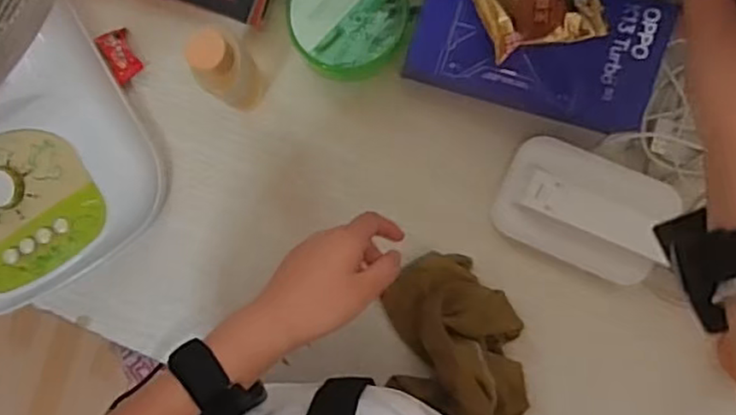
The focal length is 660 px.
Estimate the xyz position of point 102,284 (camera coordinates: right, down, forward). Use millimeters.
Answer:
(-253, 73, 595)

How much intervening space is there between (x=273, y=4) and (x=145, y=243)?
0.249 m

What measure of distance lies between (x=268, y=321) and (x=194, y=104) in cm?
25.9

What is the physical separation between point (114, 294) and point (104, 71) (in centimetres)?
20.8

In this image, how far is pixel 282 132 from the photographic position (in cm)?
58.3

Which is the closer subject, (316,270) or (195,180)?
(316,270)

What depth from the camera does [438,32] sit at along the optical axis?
1.754 feet

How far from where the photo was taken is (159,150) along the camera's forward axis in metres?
0.592

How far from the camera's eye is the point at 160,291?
0.591 metres

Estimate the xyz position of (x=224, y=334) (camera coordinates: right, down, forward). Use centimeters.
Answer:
(-9.1, 7.9, 40.5)

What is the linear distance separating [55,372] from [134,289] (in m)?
0.892

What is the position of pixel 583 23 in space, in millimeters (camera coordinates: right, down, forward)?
(157, -139, 526)

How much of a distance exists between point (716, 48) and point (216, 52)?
29.0 cm

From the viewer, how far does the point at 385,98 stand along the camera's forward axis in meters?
0.576

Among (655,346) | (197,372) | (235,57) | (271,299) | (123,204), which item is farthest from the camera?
(655,346)

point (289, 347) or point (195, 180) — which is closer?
point (289, 347)

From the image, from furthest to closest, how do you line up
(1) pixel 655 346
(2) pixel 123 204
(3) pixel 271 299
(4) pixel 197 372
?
(1) pixel 655 346 → (2) pixel 123 204 → (3) pixel 271 299 → (4) pixel 197 372

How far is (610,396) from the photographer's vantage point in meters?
0.623

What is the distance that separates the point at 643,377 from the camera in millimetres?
620

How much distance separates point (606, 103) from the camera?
21.21 inches

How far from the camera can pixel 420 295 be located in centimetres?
58.8

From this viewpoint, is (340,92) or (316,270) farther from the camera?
(340,92)

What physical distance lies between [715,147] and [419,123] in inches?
9.58
